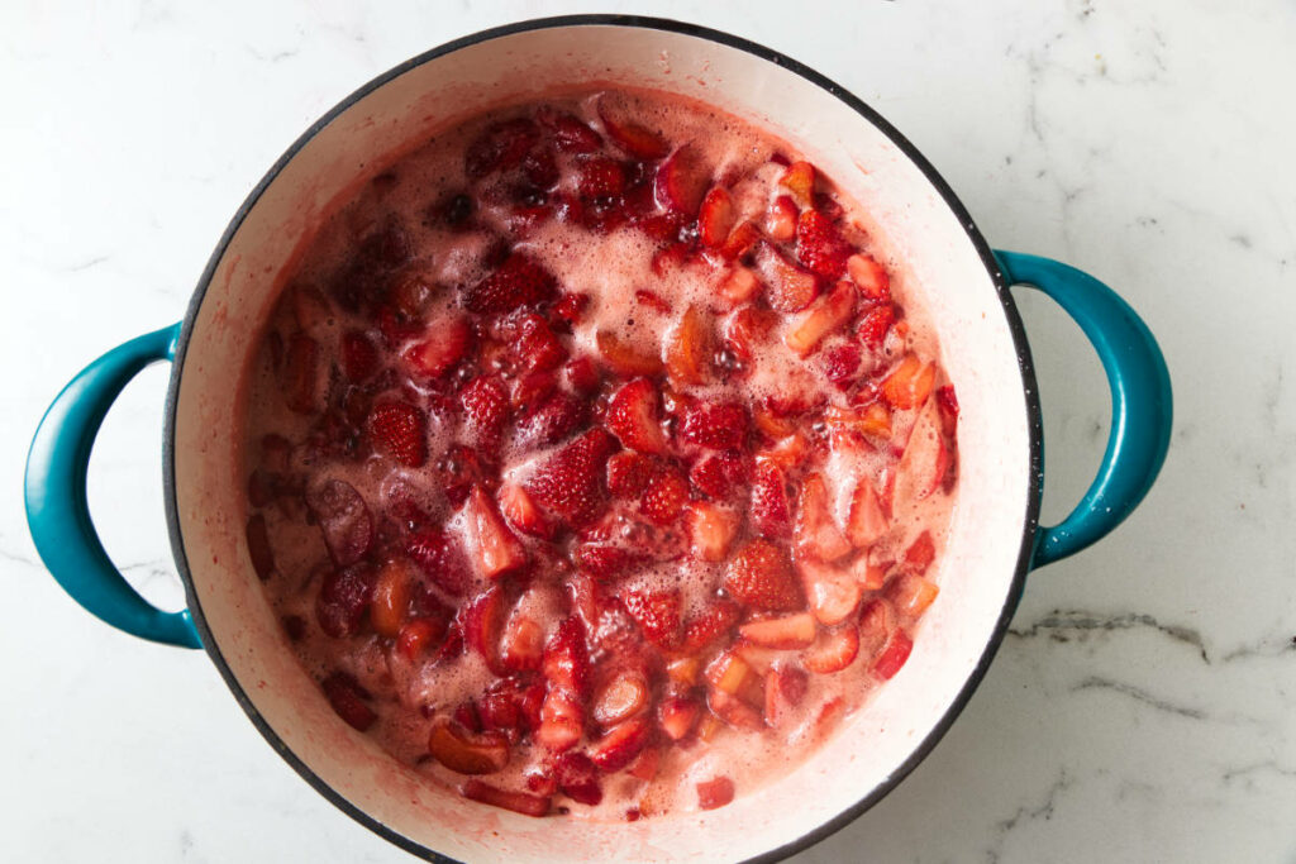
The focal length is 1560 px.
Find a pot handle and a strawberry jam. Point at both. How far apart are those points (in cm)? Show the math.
Pot handle: at (68, 495), depth ≈ 42.5 cm
Strawberry jam: at (599, 461), depth ≈ 48.9 cm
Offset across the image ≈ 14.3 cm
Depth offset = 48.9 - 42.5 = 6.4 cm
Total distance = sqrt(offset across the image^2 + depth offset^2) = sqrt(14.3^2 + 6.4^2) = 15.7 cm
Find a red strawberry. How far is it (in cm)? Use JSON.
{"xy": [575, 478], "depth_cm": 48.5}
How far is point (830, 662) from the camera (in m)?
0.49
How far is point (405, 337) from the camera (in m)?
0.49
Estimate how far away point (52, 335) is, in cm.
50.9
